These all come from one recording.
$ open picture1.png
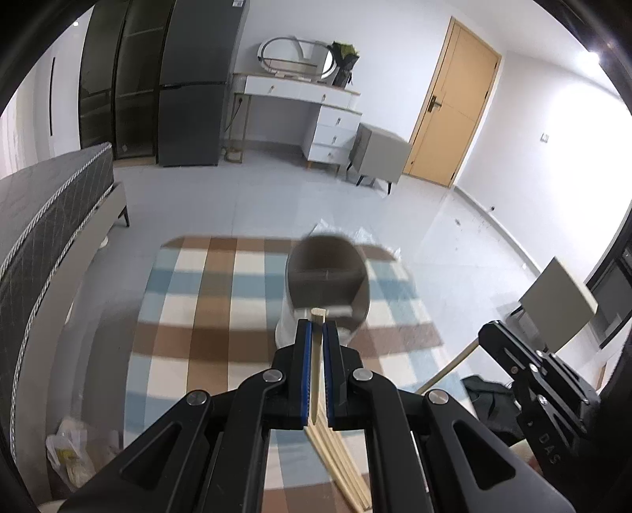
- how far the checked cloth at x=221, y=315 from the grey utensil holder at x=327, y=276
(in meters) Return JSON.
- {"estimate_m": 0.21}
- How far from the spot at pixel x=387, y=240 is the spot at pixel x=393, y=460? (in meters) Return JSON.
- {"estimate_m": 1.41}
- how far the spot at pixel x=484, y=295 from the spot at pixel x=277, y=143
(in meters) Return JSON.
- {"estimate_m": 2.12}
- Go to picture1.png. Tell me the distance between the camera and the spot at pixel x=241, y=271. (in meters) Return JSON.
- {"estimate_m": 0.48}
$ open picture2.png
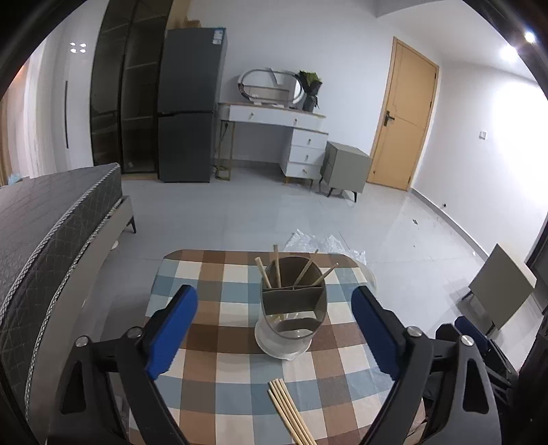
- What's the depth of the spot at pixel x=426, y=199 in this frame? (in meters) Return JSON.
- {"estimate_m": 2.47}
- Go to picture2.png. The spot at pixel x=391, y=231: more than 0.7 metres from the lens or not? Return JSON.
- {"estimate": true}
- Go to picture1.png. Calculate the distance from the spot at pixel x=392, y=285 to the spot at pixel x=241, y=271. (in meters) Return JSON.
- {"estimate_m": 0.34}
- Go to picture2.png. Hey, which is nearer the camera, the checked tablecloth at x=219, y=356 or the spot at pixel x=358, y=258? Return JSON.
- {"estimate": "checked tablecloth at x=219, y=356"}
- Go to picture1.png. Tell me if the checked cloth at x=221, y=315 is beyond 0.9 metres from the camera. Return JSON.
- {"estimate": false}
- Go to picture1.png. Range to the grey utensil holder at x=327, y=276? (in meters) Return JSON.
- {"estimate_m": 0.31}
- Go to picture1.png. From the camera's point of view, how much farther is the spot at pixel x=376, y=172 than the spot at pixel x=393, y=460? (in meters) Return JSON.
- {"estimate_m": 1.75}
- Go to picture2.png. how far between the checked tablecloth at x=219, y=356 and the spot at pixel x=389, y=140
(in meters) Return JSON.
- {"estimate_m": 2.96}
